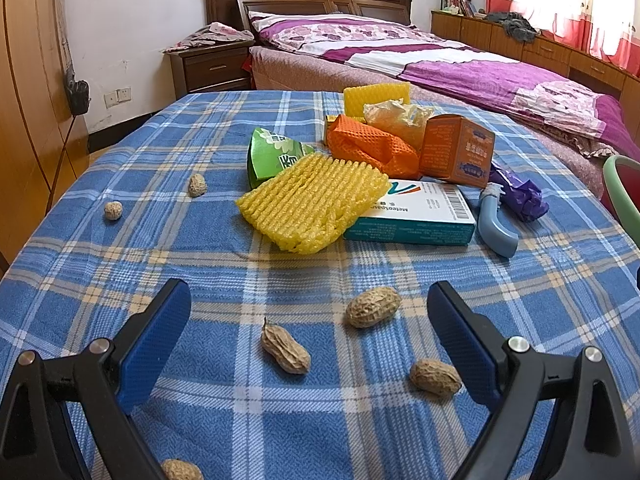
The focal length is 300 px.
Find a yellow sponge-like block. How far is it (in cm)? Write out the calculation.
Pixel: (307, 206)
Opposite edges: (263, 234), (370, 166)
Size in pixels = sqrt((370 - 263)^2 + (234 - 166)^2) = 127 px
Actual size: about 8.2 cm
Depth = focal length * actual size / size in pixels = 300 * 8.2 / 127 = 19.4 cm
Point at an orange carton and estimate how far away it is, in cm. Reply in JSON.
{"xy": [457, 150], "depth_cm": 20.2}
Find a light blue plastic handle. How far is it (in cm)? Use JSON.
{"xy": [504, 241], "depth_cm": 17.1}
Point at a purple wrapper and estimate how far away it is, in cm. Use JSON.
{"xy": [520, 197], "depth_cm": 20.2}
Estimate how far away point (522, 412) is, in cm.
4.0
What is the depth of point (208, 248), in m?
0.186
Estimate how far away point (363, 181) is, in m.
0.188
